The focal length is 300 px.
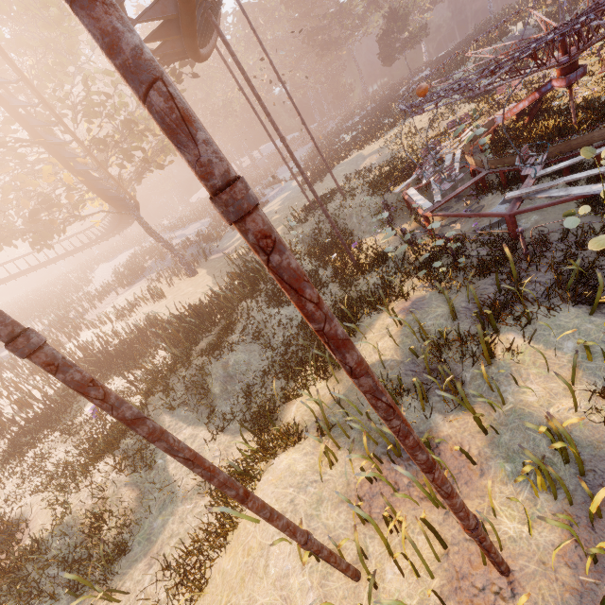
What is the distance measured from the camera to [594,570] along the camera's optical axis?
3637 millimetres

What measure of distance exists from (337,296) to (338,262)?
7.03ft

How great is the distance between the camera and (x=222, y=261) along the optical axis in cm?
2383

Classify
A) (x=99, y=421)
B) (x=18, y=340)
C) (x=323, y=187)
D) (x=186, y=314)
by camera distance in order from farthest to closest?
1. (x=323, y=187)
2. (x=186, y=314)
3. (x=99, y=421)
4. (x=18, y=340)

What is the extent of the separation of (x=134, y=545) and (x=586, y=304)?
12.0 m

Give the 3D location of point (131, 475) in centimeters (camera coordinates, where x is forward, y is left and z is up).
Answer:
(879, 496, -501)

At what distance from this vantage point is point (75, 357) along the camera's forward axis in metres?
18.2

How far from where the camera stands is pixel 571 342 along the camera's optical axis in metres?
5.84

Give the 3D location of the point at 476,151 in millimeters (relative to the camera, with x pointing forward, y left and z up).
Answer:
(14211, -8193, 7083)

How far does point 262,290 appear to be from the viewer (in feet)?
43.9

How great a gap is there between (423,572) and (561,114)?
16.3 m

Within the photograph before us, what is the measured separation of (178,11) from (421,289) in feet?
30.4

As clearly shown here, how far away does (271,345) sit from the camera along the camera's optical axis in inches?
460

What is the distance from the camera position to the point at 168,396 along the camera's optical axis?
1089 centimetres

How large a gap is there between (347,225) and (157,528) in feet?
48.0

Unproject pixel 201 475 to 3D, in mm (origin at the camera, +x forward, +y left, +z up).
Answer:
(3102, 1032, -1769)

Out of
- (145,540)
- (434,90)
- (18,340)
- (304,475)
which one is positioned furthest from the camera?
(434,90)

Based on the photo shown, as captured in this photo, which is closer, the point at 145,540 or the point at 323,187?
the point at 145,540

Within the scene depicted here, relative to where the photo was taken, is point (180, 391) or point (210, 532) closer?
point (210, 532)

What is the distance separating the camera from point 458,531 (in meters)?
4.54

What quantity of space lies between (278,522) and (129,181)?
29.2 meters

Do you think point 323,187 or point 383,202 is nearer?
point 383,202

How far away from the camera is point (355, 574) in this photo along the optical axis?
4602 mm
